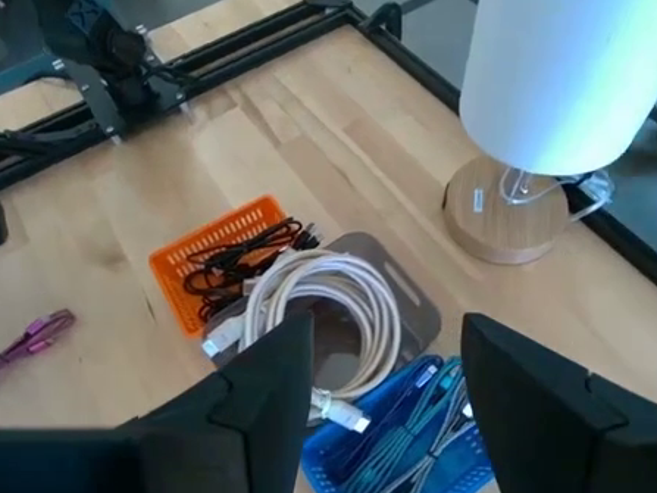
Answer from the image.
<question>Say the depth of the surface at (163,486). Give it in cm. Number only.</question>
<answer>3.8</answer>
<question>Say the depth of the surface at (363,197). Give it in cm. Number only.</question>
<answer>61.0</answer>
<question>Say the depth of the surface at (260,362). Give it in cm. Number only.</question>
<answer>7.8</answer>
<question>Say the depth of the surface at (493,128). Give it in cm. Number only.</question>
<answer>39.3</answer>
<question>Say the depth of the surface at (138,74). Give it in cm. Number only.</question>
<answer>66.8</answer>
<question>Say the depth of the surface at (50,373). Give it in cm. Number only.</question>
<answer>52.5</answer>
